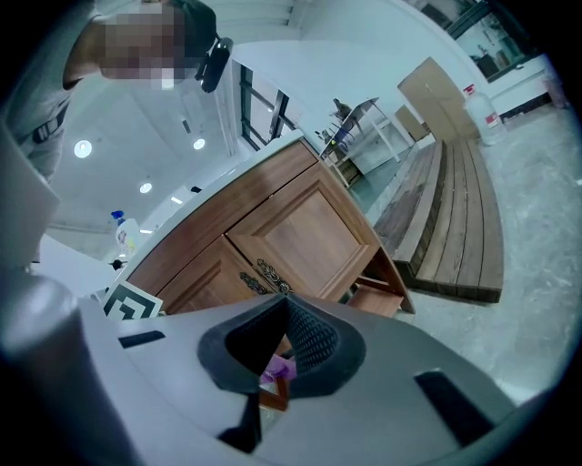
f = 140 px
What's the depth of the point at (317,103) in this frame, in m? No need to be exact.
roughly 1.97 m
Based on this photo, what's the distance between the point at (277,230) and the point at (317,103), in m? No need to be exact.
roughly 2.90 m
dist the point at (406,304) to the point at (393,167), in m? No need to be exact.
roughly 1.43 m
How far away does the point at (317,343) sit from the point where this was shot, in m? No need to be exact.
roughly 0.07 m
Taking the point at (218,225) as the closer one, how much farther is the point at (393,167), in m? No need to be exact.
roughly 0.95 m
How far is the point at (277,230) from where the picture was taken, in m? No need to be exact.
roughly 0.28 m
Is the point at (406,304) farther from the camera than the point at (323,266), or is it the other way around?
the point at (406,304)
